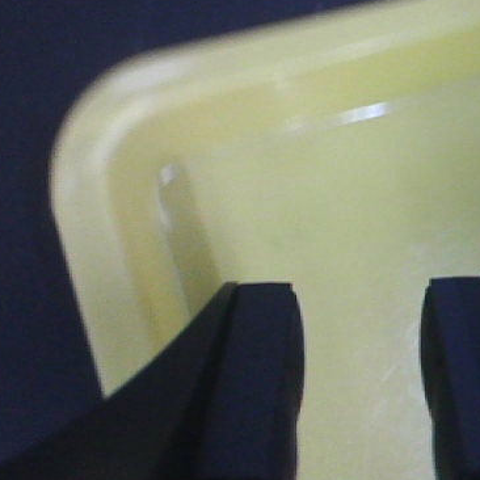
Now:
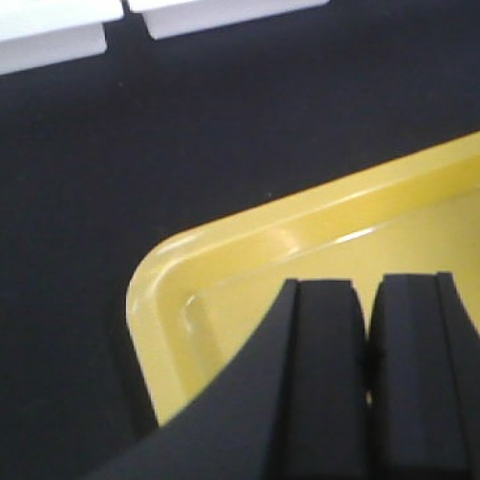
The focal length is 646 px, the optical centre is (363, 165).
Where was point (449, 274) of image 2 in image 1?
on the gripper
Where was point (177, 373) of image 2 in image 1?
[137, 300]
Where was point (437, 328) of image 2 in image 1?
on the gripper
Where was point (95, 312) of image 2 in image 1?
[11, 177]
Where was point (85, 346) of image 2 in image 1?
out of view
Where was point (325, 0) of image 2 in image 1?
out of view
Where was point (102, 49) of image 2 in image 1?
out of view
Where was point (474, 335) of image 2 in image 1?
on the gripper
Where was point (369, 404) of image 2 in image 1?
on the gripper
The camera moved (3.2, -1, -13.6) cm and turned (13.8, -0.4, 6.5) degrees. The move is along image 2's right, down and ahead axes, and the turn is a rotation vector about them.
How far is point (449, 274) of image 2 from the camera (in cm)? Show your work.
Same point in image 1: it moves with the camera, so can't triangulate
Estimated depth ≈ 11.2 cm
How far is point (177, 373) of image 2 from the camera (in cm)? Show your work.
Same point in image 1: (137, 300)
Lens distortion: small
Without the rotation = (137, 300) rotated by (-13.8, 0.4, -6.5) degrees = (149, 502)
Shift in y = 502 − 373 = 129 px
Pixels from centre = 502 − 165 = 337 px
Depth = (focal length × move down − pixels from centre × move ahead) ÷ shift = (646 × (-1) − 337 × (-13.6)) ÷ 129 = (-646 − (-4583.2)) ÷ 129 = 3937.2 ÷ 129 = 30.5 cm
